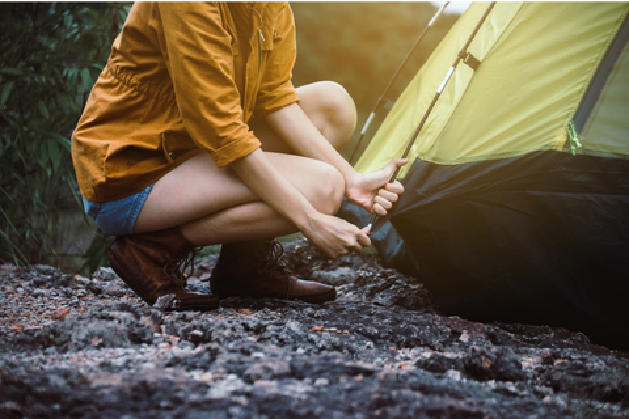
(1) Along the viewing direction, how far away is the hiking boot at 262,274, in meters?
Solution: 1.22 m
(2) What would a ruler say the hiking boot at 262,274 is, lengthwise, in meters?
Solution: 0.26 m
